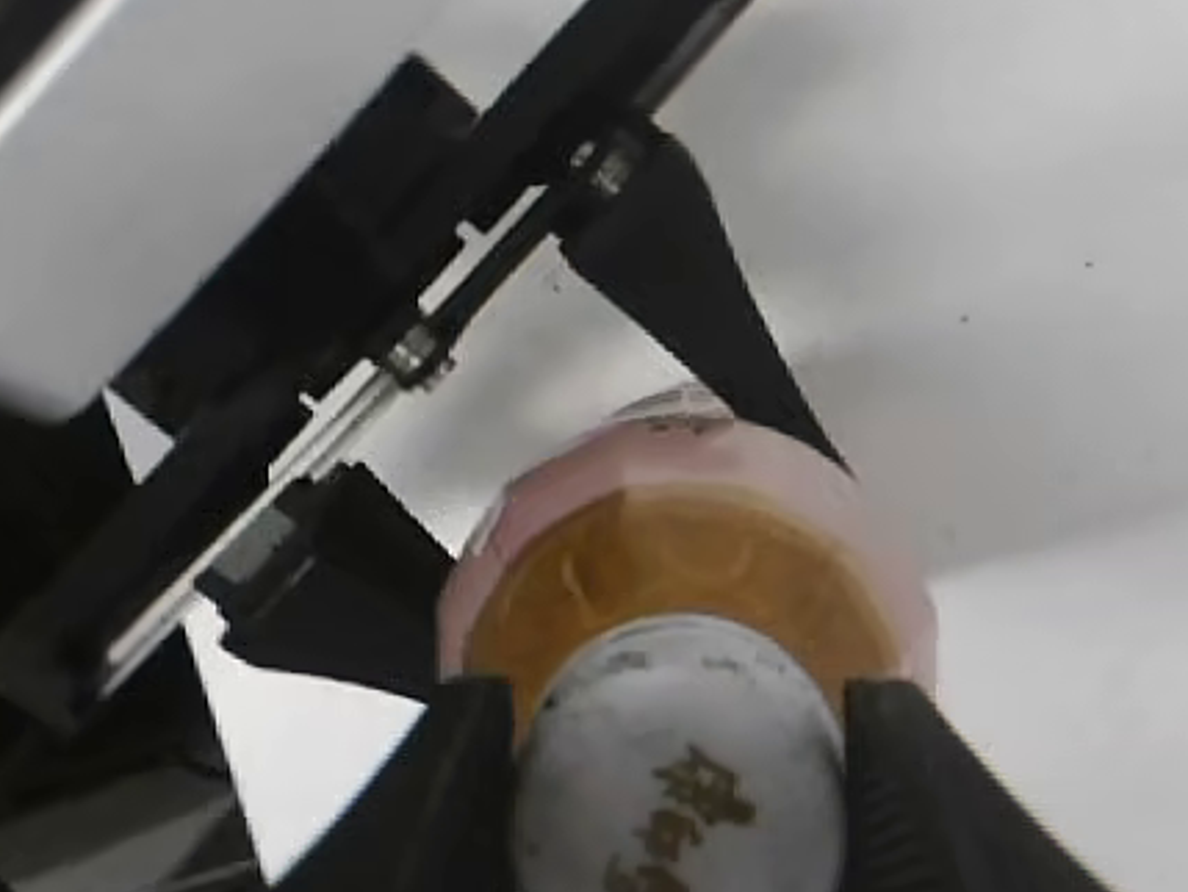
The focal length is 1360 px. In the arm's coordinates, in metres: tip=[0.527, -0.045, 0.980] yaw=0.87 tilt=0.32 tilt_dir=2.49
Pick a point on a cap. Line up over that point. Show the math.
Cap: at (677, 810)
Where the gripper would land: (683, 786)
Error right in the picture ≈ 0.000 m
Error up in the picture ≈ 0.005 m
Picture right, in the arm's axes = (cos(yaw), sin(yaw)) = (cos(0.87), sin(0.87)) = (0.645, 0.764)
Picture up, in the arm's axes = (-sin(yaw), cos(yaw)) = (-0.764, 0.645)
Move = error right × picture right + error up × picture up = 0.000 × (0.645, 0.764) + 0.005 × (-0.764, 0.645) = (-0.004, 0.003) m
Target = tip + move = (0.527, -0.045) + (-0.004, 0.003) = (0.523, -0.042) m
Distance to move = √((-0.004)² + 0.003²) = 0.005 m
Lined up before moving (within 0.02 m)? 0.005 < 0.02, so yes
